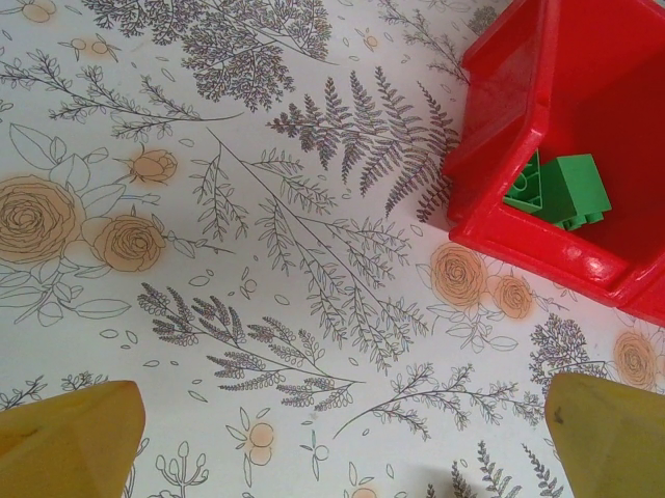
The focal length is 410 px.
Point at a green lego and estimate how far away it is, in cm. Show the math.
Pixel: (576, 201)
Opposite edges: (554, 159), (578, 227)
Size in the image = √((578 - 554)² + (227 - 159)²) = 72 px
True size ≈ 4.5 cm
Depth = focal length · true size / size in the image = 410 · 4.5 / 72 = 25.6 cm
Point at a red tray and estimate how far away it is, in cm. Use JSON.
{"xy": [566, 72], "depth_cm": 29.0}
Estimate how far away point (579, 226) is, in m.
0.250
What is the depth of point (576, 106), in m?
0.309
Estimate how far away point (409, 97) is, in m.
0.263
